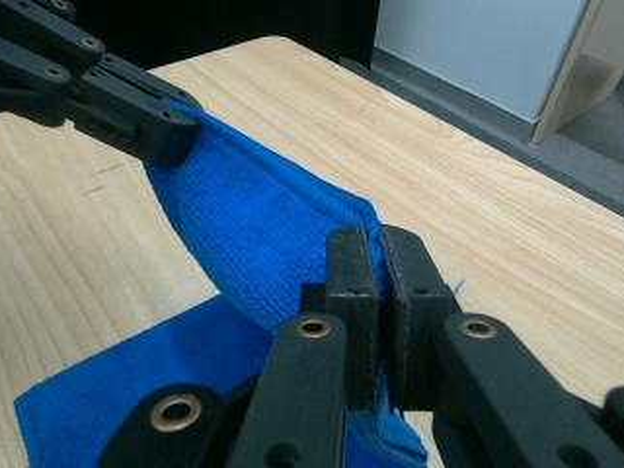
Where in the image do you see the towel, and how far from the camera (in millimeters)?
(254, 223), 121 millimeters

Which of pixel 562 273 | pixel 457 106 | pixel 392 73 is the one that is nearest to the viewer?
pixel 562 273

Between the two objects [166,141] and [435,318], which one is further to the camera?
[166,141]

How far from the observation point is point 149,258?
0.29 metres

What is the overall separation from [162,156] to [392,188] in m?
0.22

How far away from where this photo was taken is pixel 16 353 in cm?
24.4

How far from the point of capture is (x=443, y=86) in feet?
5.21

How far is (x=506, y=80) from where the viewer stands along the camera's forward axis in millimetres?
1387

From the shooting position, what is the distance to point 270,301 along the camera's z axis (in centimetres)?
10.6

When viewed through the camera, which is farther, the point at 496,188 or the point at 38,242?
the point at 496,188

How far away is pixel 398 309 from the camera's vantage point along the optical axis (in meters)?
0.07

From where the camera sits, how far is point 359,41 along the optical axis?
1.61 metres

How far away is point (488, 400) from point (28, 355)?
26.7cm

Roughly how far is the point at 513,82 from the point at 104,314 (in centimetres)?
147.1

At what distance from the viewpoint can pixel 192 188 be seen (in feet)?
0.52

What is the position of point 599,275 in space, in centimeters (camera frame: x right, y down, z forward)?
(19.8, 2.9, 28.1)

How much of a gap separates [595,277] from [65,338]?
0.34m

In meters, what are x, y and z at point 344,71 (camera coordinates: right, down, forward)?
(0.038, -0.188, 0.487)
